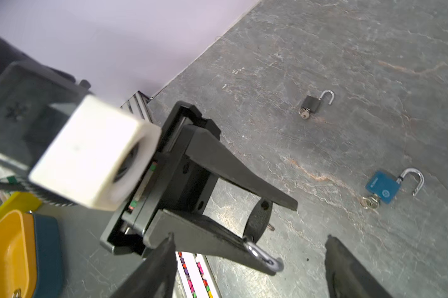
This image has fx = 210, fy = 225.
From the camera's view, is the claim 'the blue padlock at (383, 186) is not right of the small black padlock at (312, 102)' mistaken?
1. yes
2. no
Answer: 1
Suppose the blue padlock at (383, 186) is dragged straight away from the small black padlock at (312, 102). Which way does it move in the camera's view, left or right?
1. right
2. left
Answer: 1
